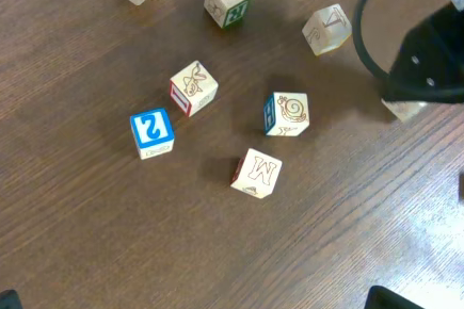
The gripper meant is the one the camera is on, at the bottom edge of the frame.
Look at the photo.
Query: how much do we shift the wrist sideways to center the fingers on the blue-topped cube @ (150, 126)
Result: 3.6 cm to the left or so.
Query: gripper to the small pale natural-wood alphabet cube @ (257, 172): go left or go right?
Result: The answer is right.
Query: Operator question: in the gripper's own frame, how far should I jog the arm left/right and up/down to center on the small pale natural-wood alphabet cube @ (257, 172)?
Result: It's 5.1 cm to the right and 4.4 cm down.
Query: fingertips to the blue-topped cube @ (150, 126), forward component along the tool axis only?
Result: 20.3 cm ahead.
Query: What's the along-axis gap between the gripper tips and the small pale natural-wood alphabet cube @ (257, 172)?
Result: It's 19.0 cm.
